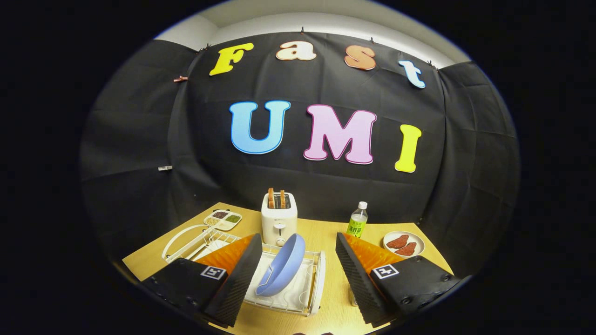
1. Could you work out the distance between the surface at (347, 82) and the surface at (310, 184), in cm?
around 64.6 cm
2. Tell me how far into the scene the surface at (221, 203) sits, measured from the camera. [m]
around 0.789 m
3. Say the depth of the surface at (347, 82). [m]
around 0.633 m
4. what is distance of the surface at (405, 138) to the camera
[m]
around 0.675 m
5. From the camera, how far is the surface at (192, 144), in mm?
around 729 mm
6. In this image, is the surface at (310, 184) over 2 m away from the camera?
no
